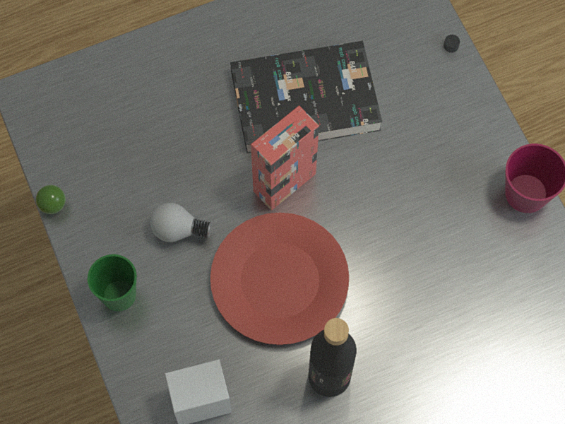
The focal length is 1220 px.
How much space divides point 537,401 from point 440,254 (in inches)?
9.86

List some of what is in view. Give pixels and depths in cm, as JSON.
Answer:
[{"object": "box", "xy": [284, 157], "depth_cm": 167.2}, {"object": "plate", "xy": [280, 278], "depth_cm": 176.4}]

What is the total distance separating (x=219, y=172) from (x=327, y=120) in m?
0.18

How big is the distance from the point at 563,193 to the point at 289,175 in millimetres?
1133

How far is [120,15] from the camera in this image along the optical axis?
112.75 inches

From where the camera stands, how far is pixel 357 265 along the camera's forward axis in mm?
1776

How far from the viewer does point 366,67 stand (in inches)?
73.29

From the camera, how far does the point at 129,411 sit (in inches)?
66.77

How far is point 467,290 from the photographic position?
5.781 ft

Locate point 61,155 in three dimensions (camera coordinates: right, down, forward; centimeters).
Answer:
(-33.3, -8.5, 184.0)

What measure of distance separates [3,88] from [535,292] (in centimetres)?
85.8

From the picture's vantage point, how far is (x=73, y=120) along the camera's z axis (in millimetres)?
1861

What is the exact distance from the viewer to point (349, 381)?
1.70m

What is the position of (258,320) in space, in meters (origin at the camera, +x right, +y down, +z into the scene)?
(-0.034, 0.154, 1.735)

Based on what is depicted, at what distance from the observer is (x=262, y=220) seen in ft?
5.86

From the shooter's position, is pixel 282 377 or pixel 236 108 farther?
pixel 236 108

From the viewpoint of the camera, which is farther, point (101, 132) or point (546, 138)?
point (546, 138)
